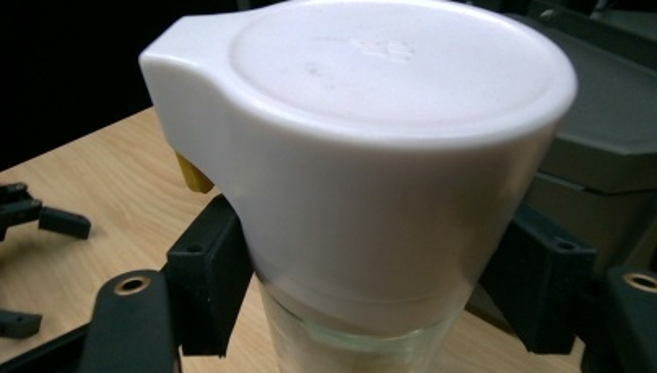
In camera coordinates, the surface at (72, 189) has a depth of 365mm.
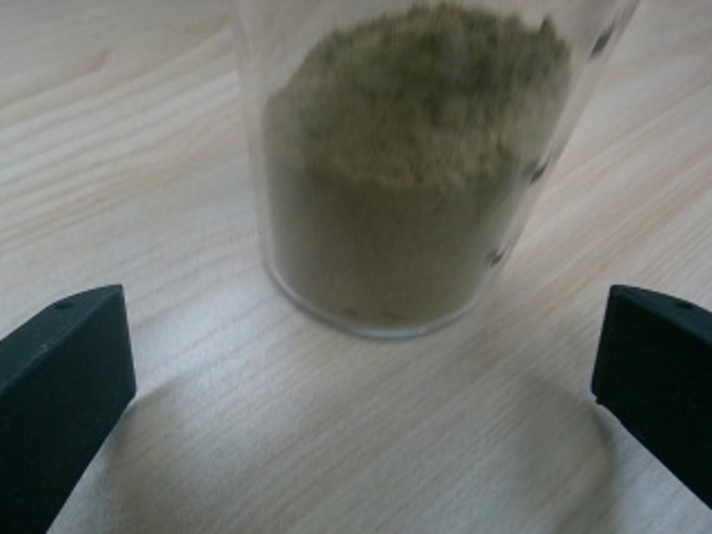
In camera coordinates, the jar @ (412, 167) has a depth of 75mm.
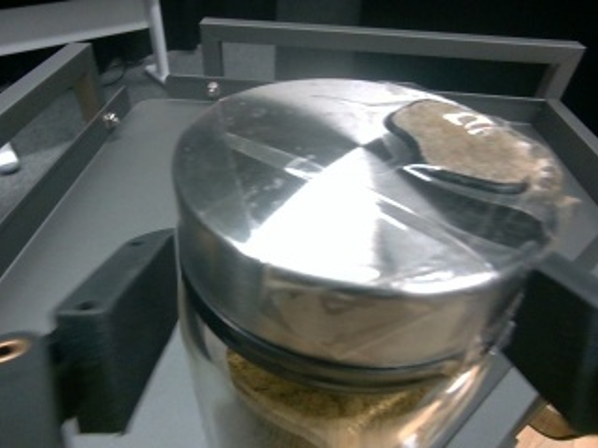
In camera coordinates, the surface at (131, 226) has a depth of 193mm.
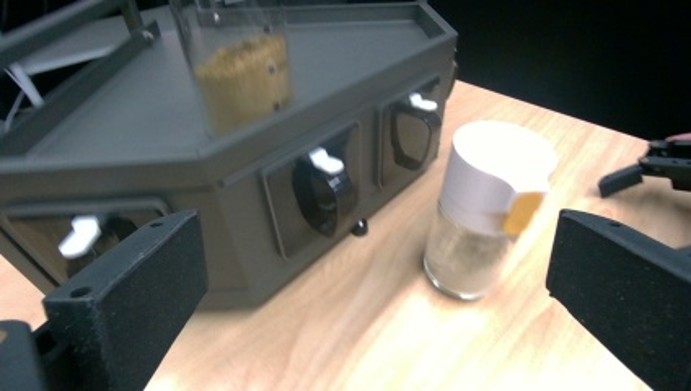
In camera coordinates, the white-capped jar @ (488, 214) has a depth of 198mm.
